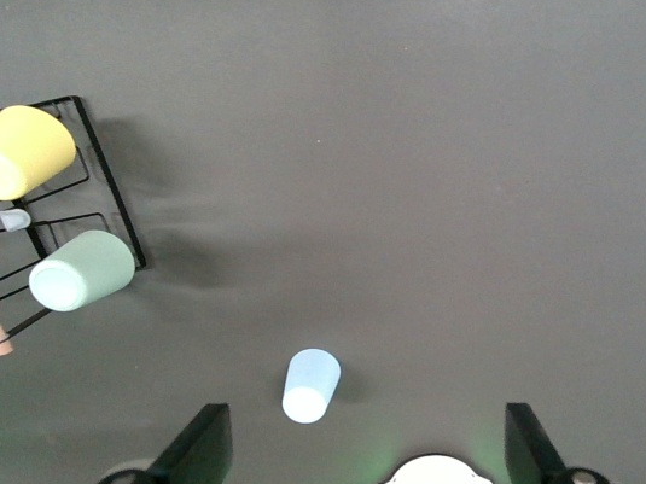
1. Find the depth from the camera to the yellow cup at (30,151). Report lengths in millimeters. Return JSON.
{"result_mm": 458}
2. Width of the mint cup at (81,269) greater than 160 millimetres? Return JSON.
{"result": false}
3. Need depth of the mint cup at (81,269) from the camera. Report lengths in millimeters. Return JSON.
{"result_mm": 480}
